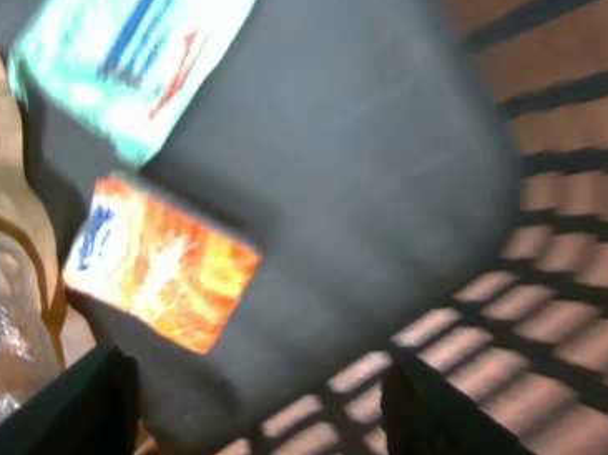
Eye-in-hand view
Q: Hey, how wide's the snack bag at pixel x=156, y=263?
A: That'd be about 4.9 centimeters.
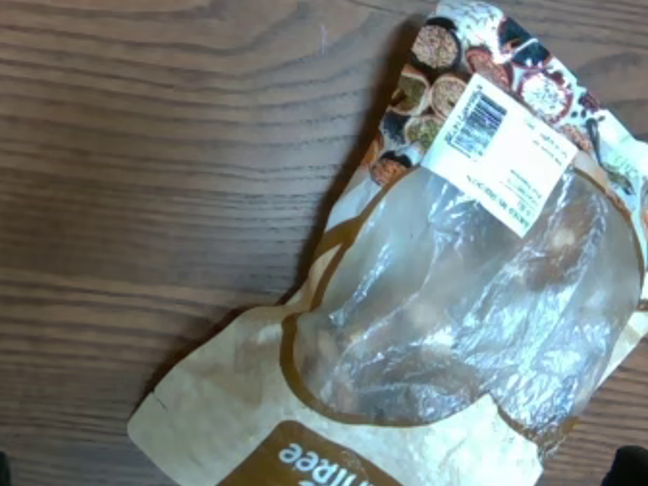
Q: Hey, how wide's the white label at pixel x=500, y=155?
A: That'd be about 4.4 centimeters.
